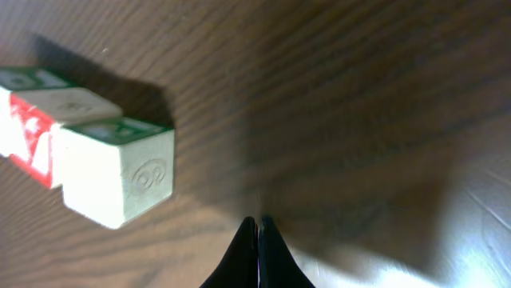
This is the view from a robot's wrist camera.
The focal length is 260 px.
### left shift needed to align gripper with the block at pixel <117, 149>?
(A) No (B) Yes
B

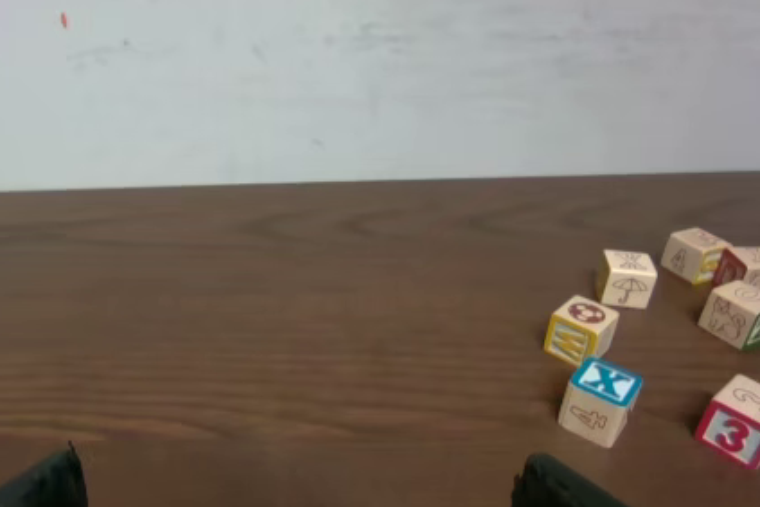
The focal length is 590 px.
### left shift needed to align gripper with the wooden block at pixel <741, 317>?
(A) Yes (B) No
B

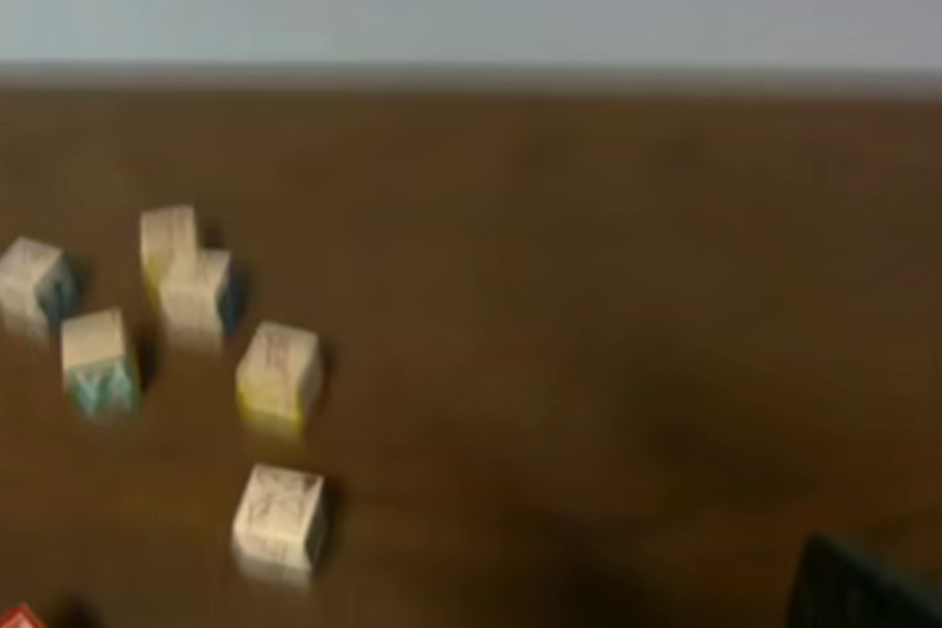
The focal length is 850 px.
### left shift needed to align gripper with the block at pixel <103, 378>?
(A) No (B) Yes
B

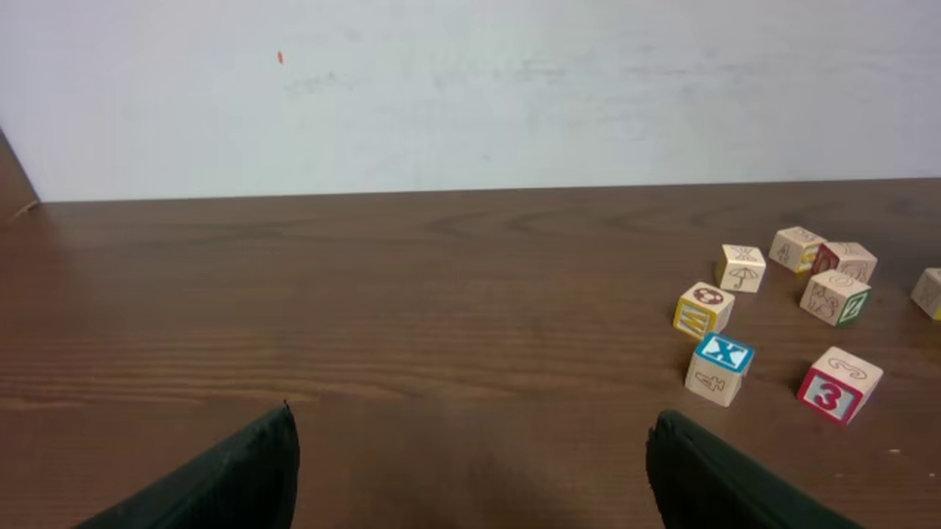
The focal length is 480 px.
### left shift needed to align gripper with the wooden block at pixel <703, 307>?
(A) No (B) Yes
A

